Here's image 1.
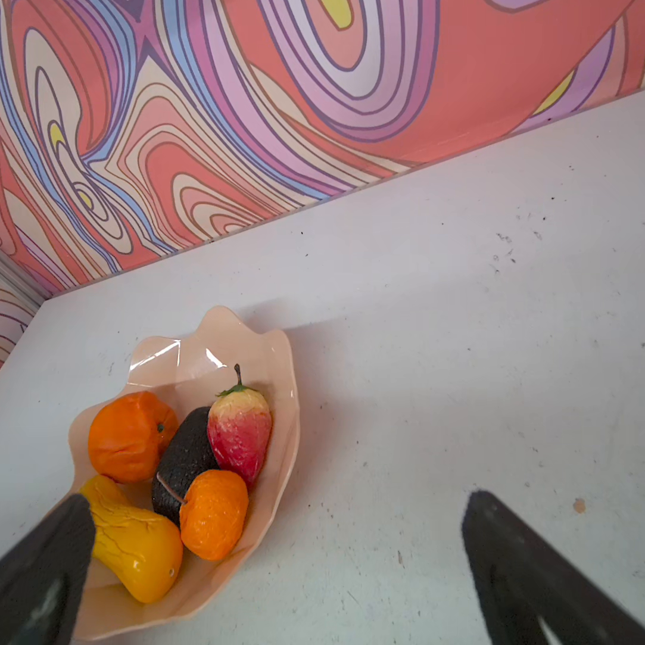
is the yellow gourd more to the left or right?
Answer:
left
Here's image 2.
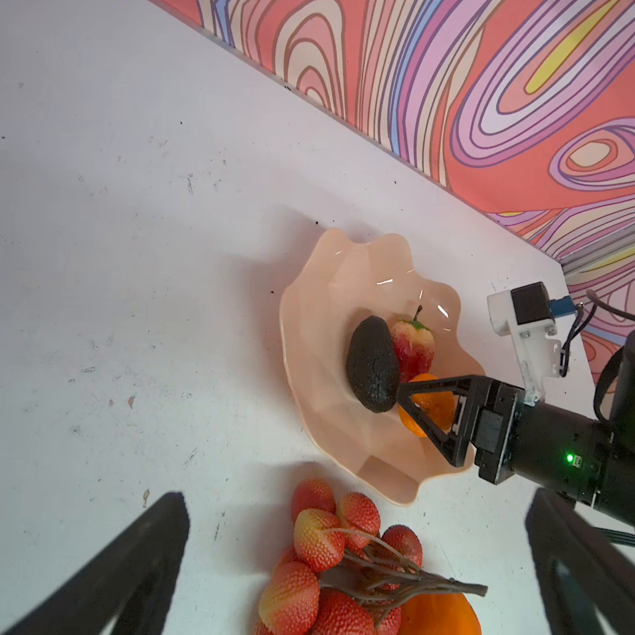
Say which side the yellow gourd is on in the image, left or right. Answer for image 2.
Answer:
right
